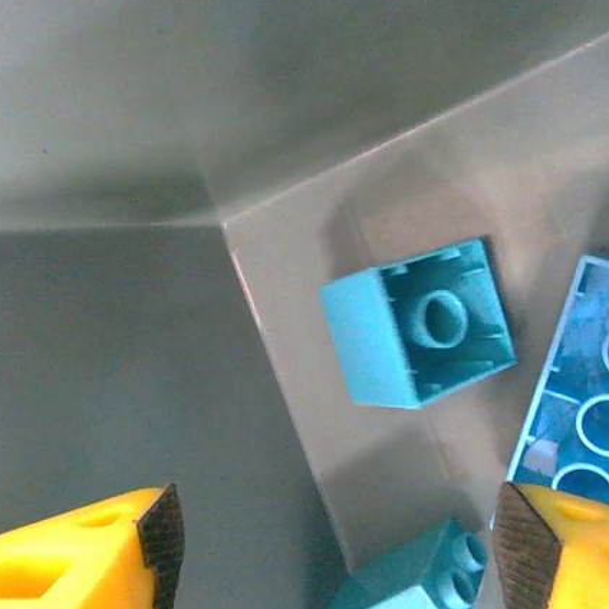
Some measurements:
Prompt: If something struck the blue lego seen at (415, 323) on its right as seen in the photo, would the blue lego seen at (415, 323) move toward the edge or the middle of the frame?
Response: The middle

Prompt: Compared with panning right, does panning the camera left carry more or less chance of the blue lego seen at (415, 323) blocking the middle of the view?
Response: Less

